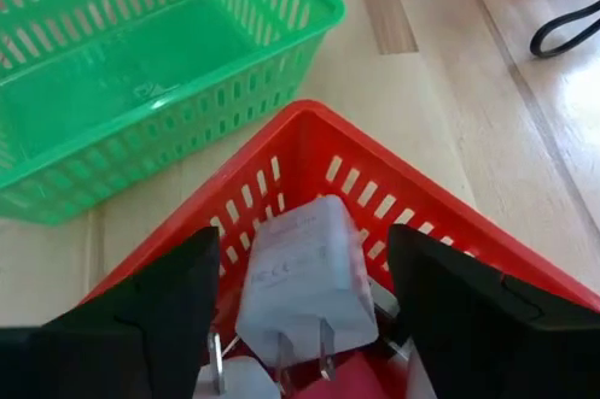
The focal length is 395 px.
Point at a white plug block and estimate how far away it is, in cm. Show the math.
Position in the image: (307, 272)
Edge pixels: (279, 216), (317, 358)
Apparent size = sqrt((317 - 279)^2 + (358 - 216)^2) = 147 px
Actual size ≈ 4.7 cm
Distance from the camera = focal length * actual size / apparent size = 395 * 4.7 / 147 = 12.6 cm
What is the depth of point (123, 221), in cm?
16.6
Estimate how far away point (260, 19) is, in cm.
19.2
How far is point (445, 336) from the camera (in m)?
0.08
